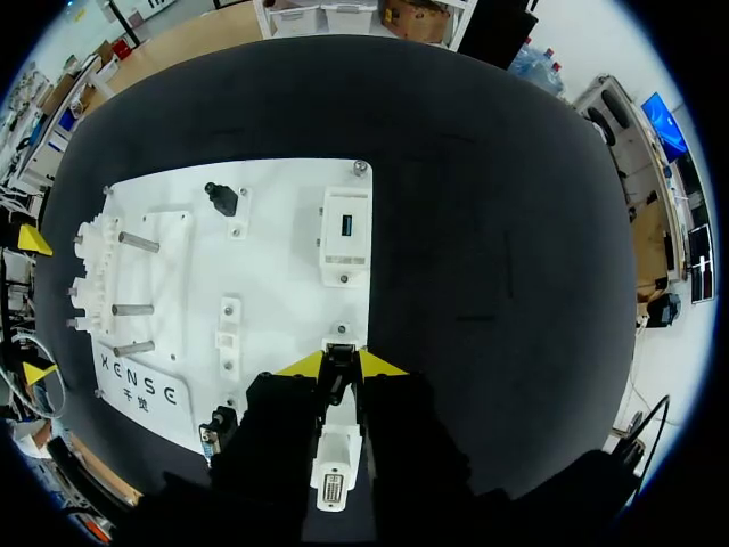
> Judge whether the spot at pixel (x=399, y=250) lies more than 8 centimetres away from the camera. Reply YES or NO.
YES
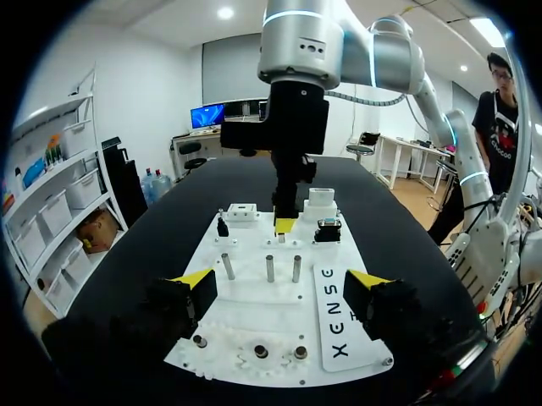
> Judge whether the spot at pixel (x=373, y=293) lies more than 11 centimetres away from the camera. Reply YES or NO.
NO
